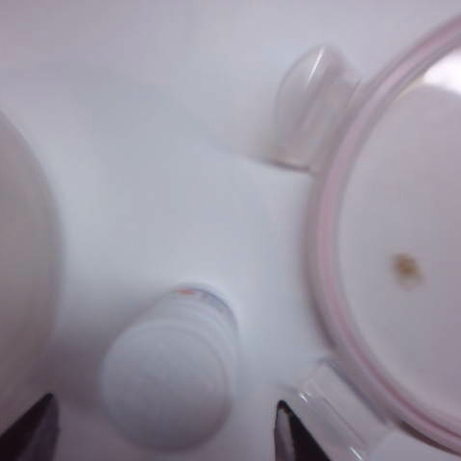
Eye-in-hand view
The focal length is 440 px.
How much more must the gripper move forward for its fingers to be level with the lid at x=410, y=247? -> Around 6.9 cm.
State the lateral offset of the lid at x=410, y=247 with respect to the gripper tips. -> 8.0 cm right.
